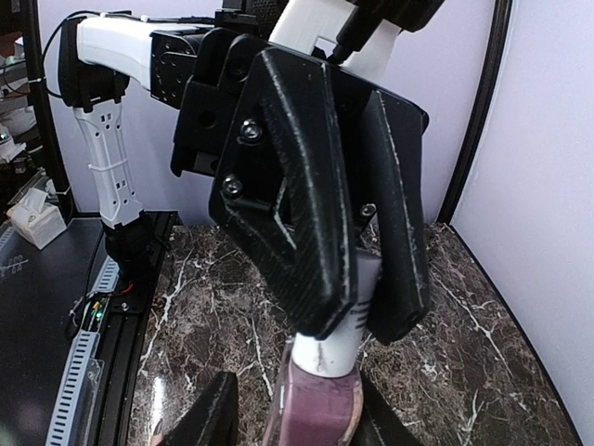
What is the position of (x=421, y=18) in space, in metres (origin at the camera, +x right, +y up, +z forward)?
(0.044, 0.068, 0.083)

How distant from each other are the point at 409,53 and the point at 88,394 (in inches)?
33.93

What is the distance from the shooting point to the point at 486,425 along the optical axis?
1.171 feet

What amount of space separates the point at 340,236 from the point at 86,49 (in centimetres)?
37.9

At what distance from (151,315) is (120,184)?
0.228 m

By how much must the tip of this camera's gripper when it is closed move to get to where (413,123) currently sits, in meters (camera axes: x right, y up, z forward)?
(0.042, 0.086, 0.004)

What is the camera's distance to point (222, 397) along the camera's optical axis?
0.251ft

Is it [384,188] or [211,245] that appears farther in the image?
[211,245]

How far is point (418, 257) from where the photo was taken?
0.222 ft

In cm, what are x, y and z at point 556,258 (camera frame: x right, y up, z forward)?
(51.2, -6.6, 45.5)

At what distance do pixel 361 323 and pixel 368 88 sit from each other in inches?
3.17

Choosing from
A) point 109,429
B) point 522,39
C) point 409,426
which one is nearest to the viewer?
point 109,429

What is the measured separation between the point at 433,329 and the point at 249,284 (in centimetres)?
35.1

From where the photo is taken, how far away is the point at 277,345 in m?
0.481

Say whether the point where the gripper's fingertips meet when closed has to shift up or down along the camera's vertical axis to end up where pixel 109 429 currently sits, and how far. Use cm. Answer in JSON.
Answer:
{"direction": "down", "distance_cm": 23.1}

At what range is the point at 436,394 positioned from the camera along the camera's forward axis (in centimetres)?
41.0

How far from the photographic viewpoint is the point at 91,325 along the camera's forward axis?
1.503 ft

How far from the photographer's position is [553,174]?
462 mm

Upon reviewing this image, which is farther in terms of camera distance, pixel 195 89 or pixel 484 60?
pixel 484 60

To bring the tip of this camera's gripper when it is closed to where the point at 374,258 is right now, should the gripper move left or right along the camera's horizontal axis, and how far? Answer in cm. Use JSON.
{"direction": "right", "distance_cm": 1.8}

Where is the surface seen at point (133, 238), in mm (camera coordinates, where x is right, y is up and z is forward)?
(-250, -23, 473)

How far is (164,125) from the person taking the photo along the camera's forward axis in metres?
0.634

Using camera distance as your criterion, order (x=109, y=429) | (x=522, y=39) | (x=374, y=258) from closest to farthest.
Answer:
1. (x=374, y=258)
2. (x=109, y=429)
3. (x=522, y=39)

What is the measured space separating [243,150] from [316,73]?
0.034 metres

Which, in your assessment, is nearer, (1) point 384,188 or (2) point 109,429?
(1) point 384,188

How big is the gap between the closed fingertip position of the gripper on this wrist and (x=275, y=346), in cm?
41.1

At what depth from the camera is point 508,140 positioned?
587 millimetres
